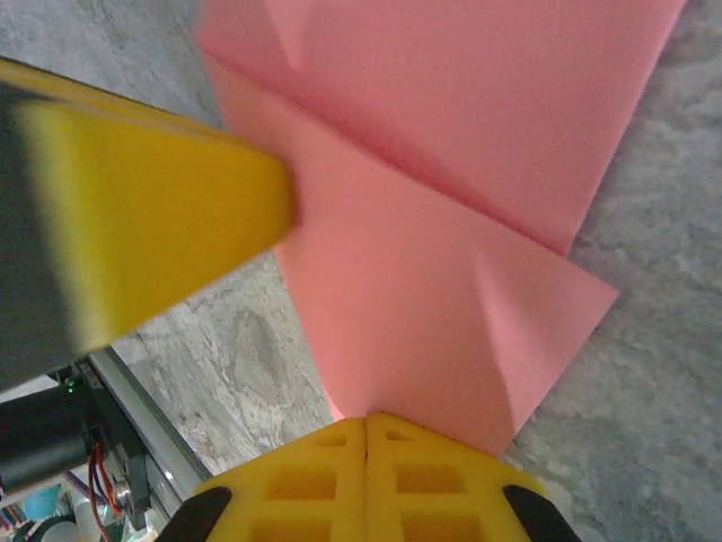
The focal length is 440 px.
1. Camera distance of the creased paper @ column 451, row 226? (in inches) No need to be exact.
3 inches.
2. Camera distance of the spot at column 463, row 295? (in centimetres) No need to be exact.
Roughly 7 centimetres.
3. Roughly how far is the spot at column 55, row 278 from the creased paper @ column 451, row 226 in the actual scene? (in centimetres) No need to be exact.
They're about 6 centimetres apart.
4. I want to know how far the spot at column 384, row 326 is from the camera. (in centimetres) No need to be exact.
I'd say 8 centimetres.
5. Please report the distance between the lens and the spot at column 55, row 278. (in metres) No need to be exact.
It's roughly 0.06 metres from the lens.
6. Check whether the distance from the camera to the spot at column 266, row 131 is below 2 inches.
no
